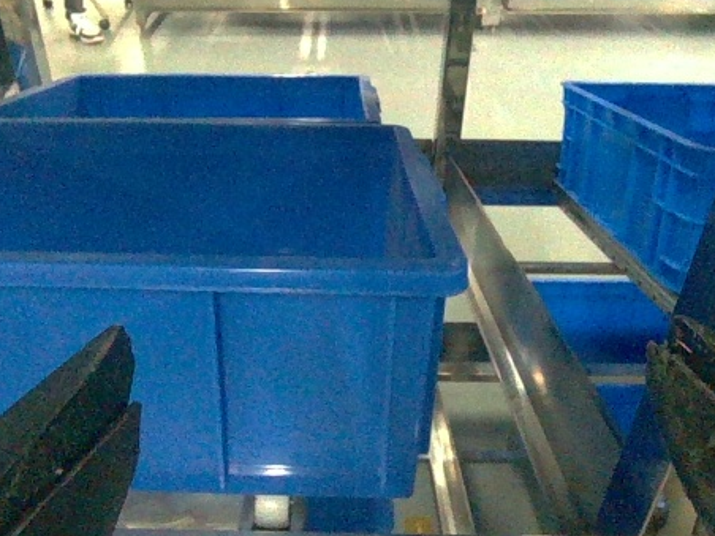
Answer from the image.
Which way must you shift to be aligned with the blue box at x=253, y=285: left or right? Left, as far as I can tell.
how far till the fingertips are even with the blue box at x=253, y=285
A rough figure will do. I'd say 0.18 meters.
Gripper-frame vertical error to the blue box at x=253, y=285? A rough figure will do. It's 0.14 meters down in the gripper's frame.
